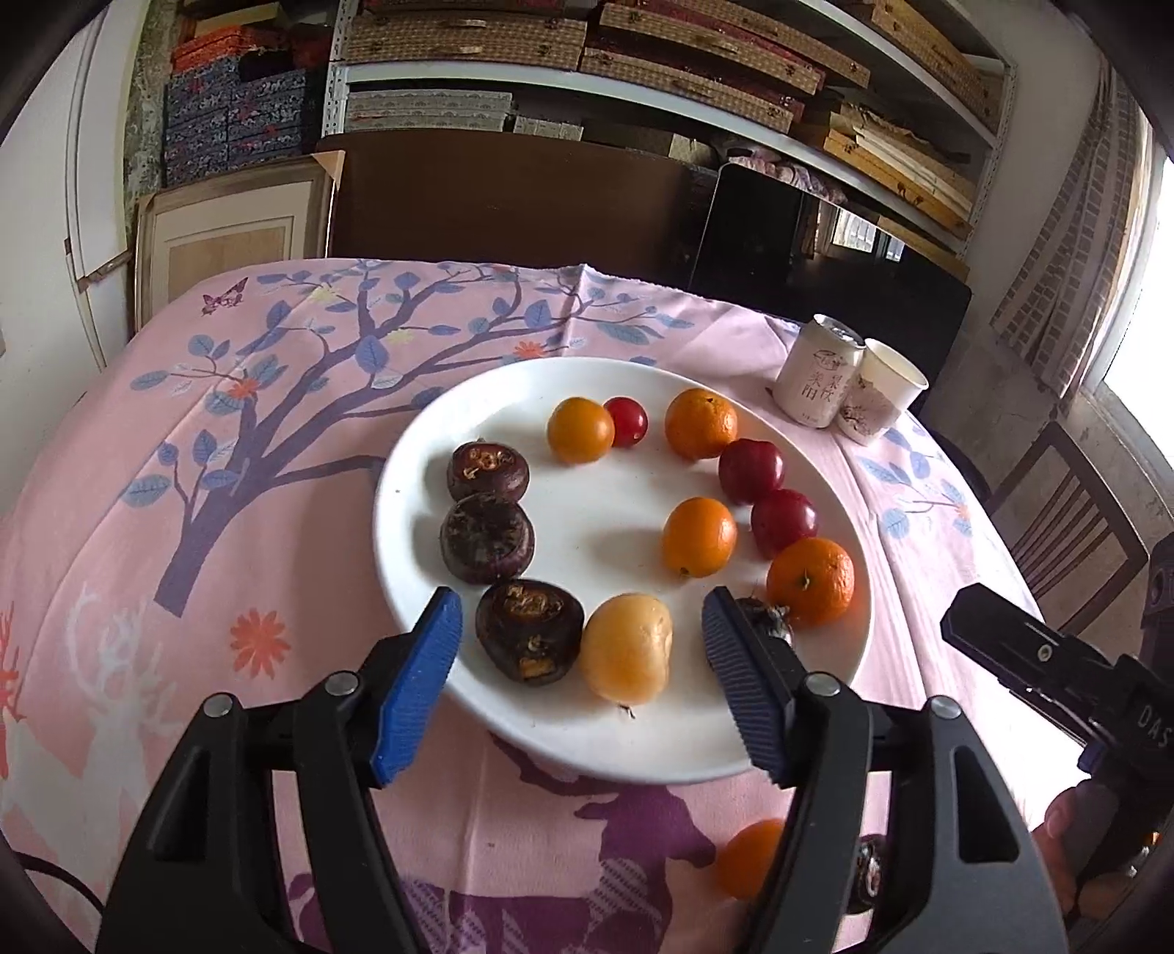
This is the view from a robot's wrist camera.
Question: Of the small orange at x=698, y=538 and the white plate at x=601, y=514, which has the smaller depth?
Answer: The small orange.

Question: Wider than 1.7 centimetres? I mean the small orange at x=698, y=538.
Answer: Yes.

Question: What's the depth of the paper cup at x=886, y=382 in this frame (cm)? Say it as you would aloud.
Answer: Thirty-two centimetres.

